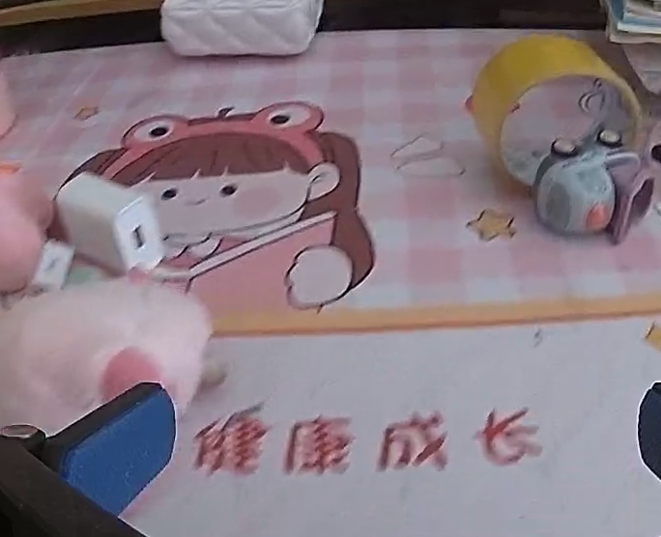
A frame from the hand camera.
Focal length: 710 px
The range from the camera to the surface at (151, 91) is 553 mm.
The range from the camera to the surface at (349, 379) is 311 mm.
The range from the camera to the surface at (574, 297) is 333 mm.
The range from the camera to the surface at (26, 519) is 72 mm.
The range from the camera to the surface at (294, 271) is 369 mm.
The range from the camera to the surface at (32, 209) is 384 mm.
